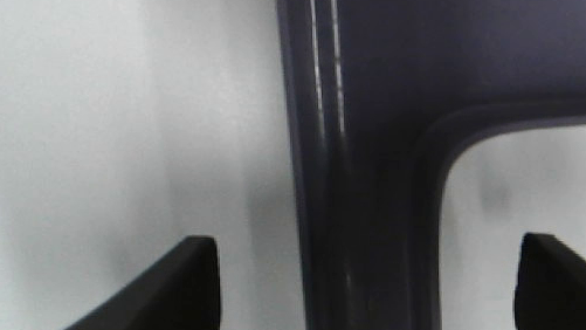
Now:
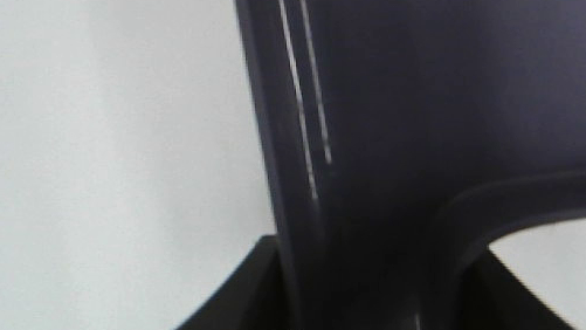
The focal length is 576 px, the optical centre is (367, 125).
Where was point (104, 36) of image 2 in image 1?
out of view
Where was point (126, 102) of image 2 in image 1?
out of view
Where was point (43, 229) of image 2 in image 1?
out of view
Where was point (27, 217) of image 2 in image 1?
out of view
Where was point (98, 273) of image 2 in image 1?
out of view
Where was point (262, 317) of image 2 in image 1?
on the gripper
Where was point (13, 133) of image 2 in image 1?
out of view
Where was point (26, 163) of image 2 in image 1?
out of view
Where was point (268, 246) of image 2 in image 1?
on the gripper
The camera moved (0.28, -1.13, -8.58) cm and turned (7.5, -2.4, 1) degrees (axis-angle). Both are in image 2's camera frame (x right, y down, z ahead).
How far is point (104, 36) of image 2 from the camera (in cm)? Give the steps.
Match in image 1: out of view, so can't triangulate
Depth ~ 22.1 cm
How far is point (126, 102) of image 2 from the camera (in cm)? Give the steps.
Match in image 1: out of view, so can't triangulate
Depth ~ 22.2 cm
